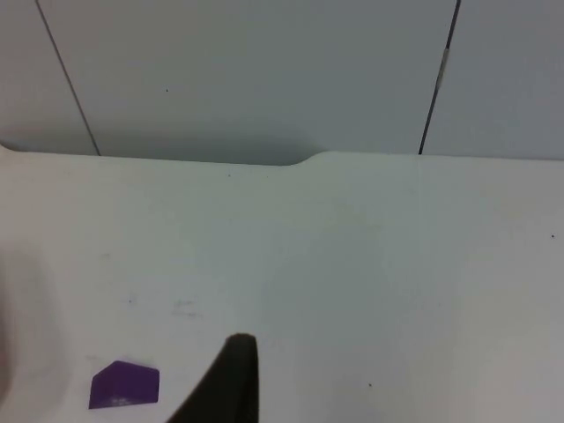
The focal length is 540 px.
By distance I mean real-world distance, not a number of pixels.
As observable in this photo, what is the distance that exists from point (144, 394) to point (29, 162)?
1.157 feet

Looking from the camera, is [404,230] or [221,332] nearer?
[221,332]

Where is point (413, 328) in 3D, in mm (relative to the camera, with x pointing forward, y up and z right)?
(504, -95, 124)

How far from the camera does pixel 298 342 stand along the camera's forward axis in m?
0.498

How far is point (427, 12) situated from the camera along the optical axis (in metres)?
0.503

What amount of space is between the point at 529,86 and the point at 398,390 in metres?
0.338

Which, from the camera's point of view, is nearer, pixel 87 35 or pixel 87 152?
pixel 87 35

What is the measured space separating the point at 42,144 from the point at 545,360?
628mm

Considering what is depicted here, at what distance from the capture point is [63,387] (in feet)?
1.561

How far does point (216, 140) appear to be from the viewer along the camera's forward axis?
2.189 feet

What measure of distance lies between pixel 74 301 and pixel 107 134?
9.37 inches

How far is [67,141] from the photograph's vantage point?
27.31 inches

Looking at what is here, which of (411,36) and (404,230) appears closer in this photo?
(411,36)

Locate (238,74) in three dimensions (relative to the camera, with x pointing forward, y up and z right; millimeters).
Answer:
(581, 165, -46)

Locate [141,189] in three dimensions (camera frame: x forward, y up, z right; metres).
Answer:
(0.629, 0.043, -0.163)

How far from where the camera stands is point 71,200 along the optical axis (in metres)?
0.621

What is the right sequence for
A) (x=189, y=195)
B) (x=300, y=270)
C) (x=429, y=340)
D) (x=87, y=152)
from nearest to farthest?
(x=429, y=340)
(x=300, y=270)
(x=189, y=195)
(x=87, y=152)

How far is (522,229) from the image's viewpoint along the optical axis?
57.8cm

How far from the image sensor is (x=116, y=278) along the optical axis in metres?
0.548

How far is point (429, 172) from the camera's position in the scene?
63.6cm

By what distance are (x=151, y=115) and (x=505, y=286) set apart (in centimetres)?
43.6

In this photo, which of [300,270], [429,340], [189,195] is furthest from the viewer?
[189,195]

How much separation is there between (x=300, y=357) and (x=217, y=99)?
306mm
